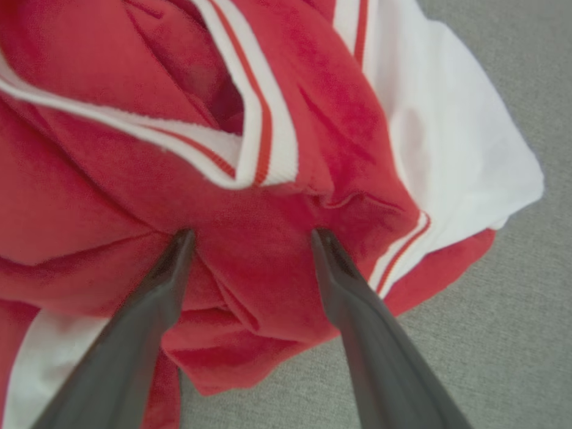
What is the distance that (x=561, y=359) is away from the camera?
167mm

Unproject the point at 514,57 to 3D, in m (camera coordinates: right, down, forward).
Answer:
(0.125, -0.086, 0.170)

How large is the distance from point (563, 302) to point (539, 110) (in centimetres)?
10.3

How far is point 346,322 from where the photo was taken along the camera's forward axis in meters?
0.078

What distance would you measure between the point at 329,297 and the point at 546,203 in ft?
0.496

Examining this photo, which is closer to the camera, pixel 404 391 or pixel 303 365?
pixel 404 391

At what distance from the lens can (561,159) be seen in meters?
0.172

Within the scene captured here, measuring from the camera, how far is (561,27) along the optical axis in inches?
7.35

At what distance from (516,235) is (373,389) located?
0.139 metres

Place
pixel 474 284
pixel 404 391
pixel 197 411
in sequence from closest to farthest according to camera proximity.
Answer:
1. pixel 404 391
2. pixel 197 411
3. pixel 474 284

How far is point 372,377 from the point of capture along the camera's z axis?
0.217ft

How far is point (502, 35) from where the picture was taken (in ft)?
0.559

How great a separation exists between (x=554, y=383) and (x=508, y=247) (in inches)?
3.09

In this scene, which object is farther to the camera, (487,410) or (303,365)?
(487,410)

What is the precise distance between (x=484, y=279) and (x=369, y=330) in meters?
0.114

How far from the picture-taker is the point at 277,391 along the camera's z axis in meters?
0.134

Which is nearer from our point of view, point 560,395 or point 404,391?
point 404,391

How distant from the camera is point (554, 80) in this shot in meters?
0.177

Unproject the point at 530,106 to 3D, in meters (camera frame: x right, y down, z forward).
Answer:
(0.132, -0.059, 0.170)

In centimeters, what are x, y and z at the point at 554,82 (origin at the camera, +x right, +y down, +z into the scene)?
(15.2, -7.5, 17.7)

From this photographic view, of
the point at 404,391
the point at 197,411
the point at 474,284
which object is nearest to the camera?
the point at 404,391

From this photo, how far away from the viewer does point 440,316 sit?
0.493 feet

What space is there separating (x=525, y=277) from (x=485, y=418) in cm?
7.3
